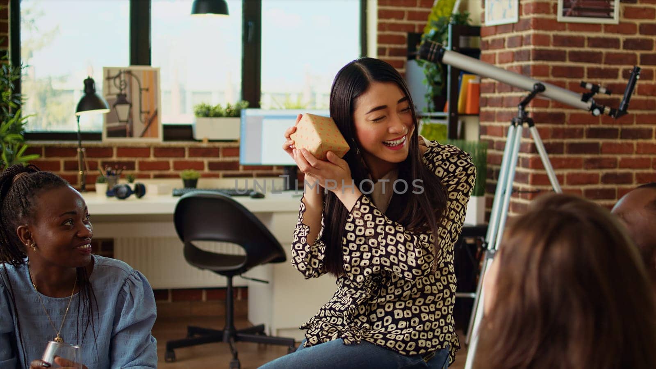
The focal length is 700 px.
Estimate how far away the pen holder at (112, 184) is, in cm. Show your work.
Endpoints: (110, 175), (110, 196)
Actual size ≈ 11.3 cm
Size in the image = 196 − 175 = 21 px
Depth = focal length × actual size ÷ size in the image = 700 × 11.3 ÷ 21 = 376.7 cm
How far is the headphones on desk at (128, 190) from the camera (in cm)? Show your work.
Endpoints: (105, 193), (146, 190)
Actual size ≈ 20.6 cm
Size in the image = √((146 − 105)² + (193 − 190)²) = 41 px
Depth = focal length × actual size ÷ size in the image = 700 × 20.6 ÷ 41 = 351.7 cm
